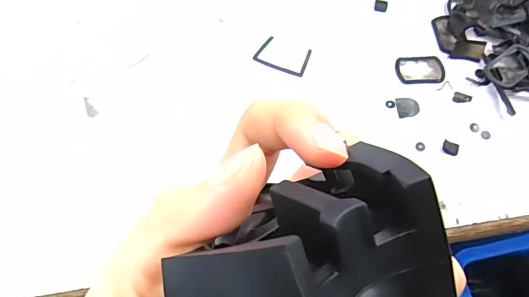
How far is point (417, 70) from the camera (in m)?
0.200
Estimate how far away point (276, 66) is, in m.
0.202
